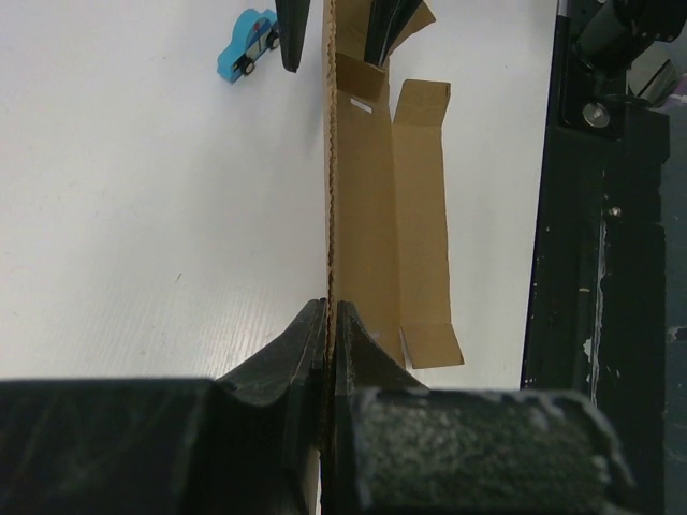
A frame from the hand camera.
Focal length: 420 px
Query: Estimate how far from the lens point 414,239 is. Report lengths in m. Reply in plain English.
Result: 0.367 meters from the camera.
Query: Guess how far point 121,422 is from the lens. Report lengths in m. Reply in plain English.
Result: Somewhere near 0.032 meters.
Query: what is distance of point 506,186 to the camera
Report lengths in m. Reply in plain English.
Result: 0.406 meters from the camera.
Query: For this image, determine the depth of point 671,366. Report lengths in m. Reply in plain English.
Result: 0.380 meters.
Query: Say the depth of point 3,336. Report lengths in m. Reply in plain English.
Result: The depth is 0.315 meters.
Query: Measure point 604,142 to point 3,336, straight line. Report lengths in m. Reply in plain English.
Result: Around 0.570 meters, point to point.
